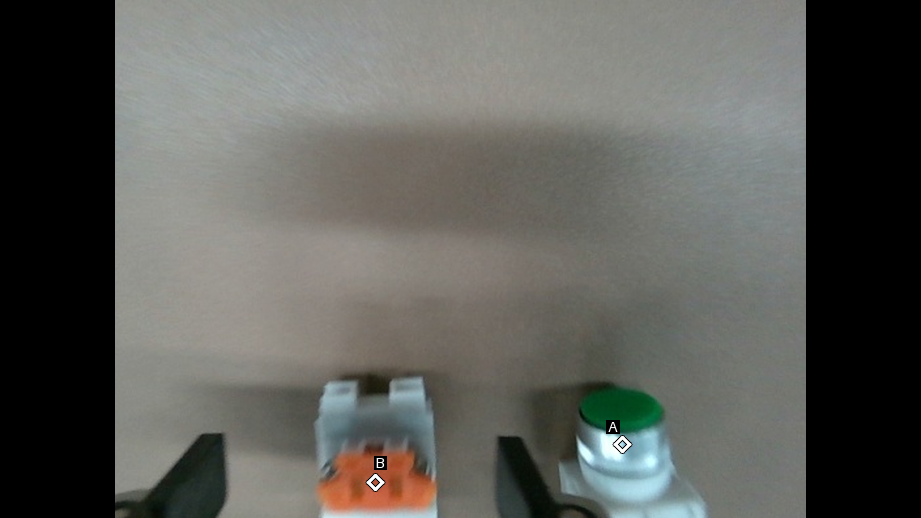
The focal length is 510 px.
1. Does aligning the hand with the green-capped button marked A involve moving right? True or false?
true
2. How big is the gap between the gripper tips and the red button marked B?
Distance is 0.011 metres.
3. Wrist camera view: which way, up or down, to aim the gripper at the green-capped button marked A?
Go up to aim at the green-capped button marked A.
